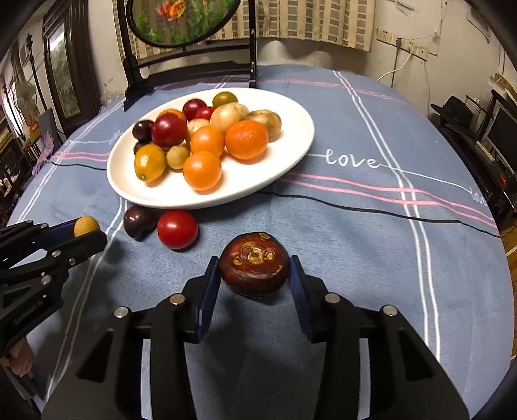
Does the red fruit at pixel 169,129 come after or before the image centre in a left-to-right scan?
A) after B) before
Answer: B
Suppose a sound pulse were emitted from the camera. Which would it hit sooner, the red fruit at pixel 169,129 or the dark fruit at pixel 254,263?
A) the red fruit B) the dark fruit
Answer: B
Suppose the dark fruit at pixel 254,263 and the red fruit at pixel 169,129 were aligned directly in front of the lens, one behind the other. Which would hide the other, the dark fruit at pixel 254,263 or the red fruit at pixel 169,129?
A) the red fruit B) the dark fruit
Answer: B
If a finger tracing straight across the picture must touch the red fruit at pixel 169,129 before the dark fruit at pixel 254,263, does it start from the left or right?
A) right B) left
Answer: B
